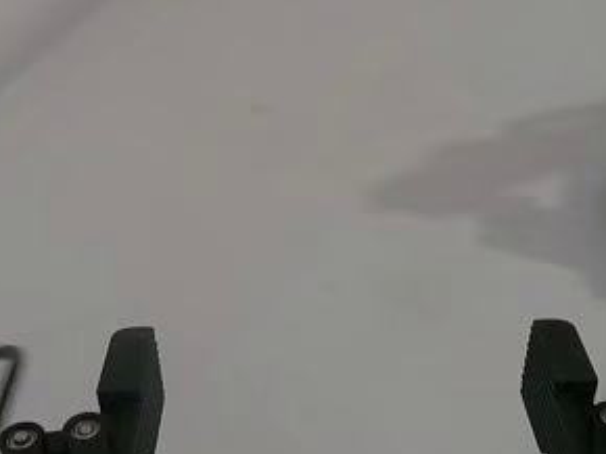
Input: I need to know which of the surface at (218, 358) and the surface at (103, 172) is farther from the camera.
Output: The surface at (103, 172).
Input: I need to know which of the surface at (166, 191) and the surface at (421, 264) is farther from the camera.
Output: The surface at (166, 191).
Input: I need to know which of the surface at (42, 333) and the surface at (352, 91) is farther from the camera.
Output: The surface at (352, 91).
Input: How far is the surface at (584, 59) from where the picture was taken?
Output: 15.7 in.
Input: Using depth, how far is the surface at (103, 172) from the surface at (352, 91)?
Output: 5.6 in.
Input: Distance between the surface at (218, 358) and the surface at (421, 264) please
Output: 3.8 in.
